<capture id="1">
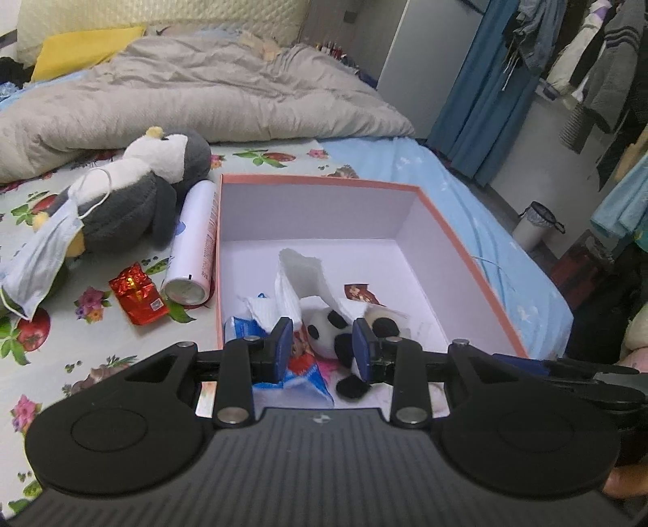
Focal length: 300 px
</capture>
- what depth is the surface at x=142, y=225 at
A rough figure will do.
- Maybe 36 cm.
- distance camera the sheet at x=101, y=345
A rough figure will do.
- Its depth is about 28 cm.
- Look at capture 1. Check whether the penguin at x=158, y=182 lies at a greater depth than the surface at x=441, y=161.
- Nope
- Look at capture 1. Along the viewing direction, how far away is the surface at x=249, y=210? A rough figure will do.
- I'd say 42 cm.
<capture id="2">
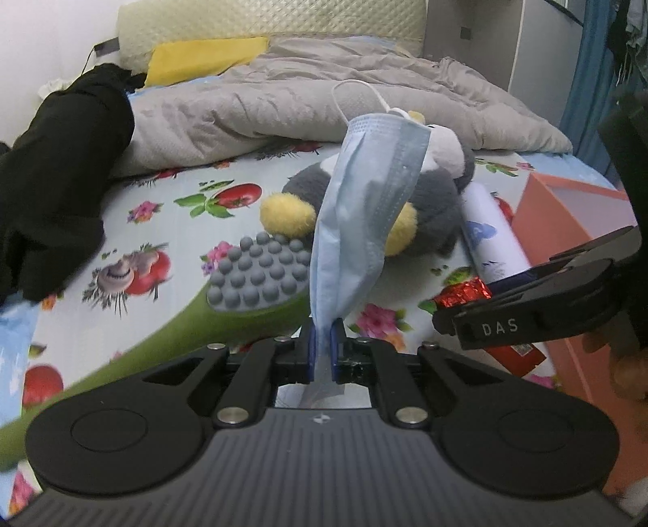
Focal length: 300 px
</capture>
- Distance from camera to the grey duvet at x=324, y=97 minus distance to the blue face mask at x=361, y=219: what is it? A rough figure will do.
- The grey duvet at x=324, y=97 is 35 cm farther back.
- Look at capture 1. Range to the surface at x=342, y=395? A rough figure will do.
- About 32 cm from the camera.
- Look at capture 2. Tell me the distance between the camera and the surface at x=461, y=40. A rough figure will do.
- Looks like 156 cm.
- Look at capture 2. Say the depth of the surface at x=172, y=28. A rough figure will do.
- 115 cm from the camera.
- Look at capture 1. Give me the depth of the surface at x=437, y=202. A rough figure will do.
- Its depth is about 68 cm.
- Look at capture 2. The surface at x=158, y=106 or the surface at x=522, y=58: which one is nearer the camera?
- It looks like the surface at x=158, y=106 is nearer.
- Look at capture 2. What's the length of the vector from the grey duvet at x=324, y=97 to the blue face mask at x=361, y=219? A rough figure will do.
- Roughly 44 cm.
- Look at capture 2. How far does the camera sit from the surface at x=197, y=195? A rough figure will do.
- Its depth is about 42 cm.
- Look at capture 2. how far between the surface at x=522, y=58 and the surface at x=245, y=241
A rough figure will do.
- Somewhere around 202 cm.
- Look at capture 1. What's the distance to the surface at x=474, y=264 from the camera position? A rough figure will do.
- Estimated at 36 cm.
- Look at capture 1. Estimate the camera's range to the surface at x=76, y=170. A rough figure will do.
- Depth: 46 cm.
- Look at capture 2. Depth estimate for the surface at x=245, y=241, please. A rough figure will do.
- The camera is 28 cm from the surface at x=245, y=241.
